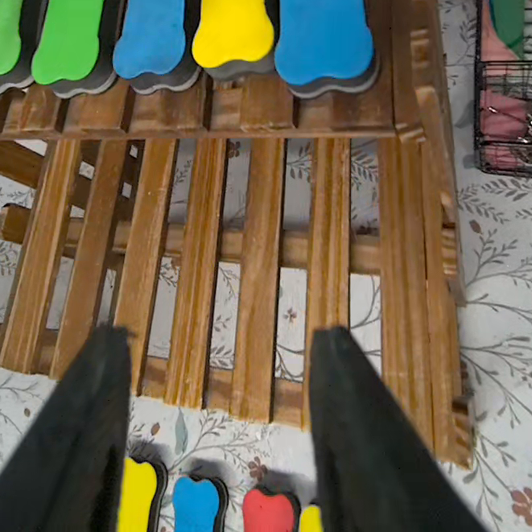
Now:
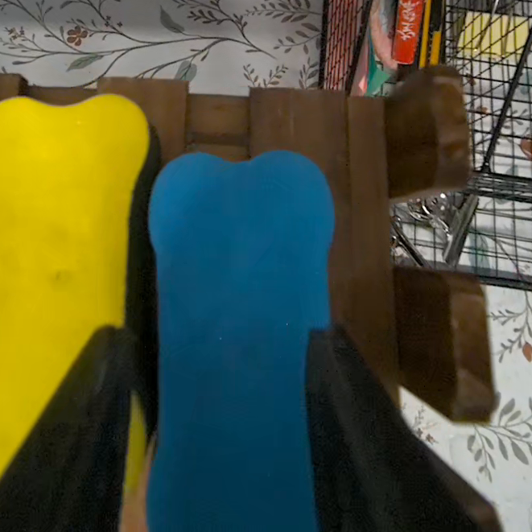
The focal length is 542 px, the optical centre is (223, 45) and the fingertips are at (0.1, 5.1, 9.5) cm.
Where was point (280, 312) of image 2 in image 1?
out of view
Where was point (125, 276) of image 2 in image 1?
out of view
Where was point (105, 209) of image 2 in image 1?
out of view
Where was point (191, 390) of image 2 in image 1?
[295, 13]
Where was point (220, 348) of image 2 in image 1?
out of view
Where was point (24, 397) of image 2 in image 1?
[224, 24]
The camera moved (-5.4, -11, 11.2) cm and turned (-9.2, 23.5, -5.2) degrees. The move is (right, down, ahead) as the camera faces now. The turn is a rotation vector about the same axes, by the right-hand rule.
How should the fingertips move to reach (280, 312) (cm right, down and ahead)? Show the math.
Match in image 1: out of view, so can't triangulate
Estimated depth ~ 10.7 cm
Right of the camera ~ 1.1 cm
Down from the camera ~ 4.9 cm
From the fingertips = (right, down, depth) - fingertips = (1.1, 4.9, 10.7) - (0.1, 5.1, 9.5) = (1.0, -0.2, 1.2) cm
Between the fingers? maybe
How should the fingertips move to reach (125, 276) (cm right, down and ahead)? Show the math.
Match in image 1: out of view, so can't triangulate
Estimated depth ~ 10.7 cm
Right of the camera ~ -1.9 cm
Down from the camera ~ 4.3 cm
From the fingertips = (right, down, depth) - fingertips = (-1.9, 4.3, 10.7) - (0.1, 5.1, 9.5) = (-2.0, -0.8, 1.2) cm
Between the fingers? maybe
